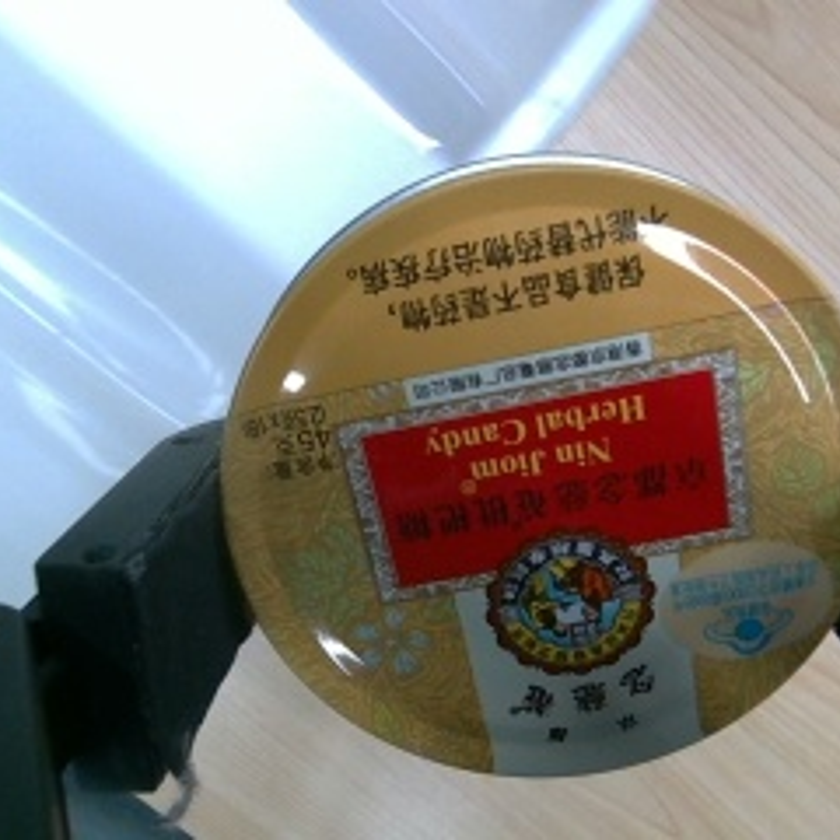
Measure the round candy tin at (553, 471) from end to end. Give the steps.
Actual span ≈ 6.8 cm
Edges: (268, 329), (838, 614)
Span in pixels = √((838 − 268)² + (614 − 329)²) = 637 px
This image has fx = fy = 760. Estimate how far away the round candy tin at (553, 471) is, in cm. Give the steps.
Depth = focal length × actual span ÷ span in pixels = 760 × 6.8 ÷ 637 = 8.1 cm
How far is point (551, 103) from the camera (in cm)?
24.5
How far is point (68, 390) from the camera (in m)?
0.248
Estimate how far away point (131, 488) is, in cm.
7.9
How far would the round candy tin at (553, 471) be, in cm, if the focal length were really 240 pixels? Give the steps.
Depth = focal length × actual span ÷ span in pixels = 240 × 6.8 ÷ 637 = 2.6 cm
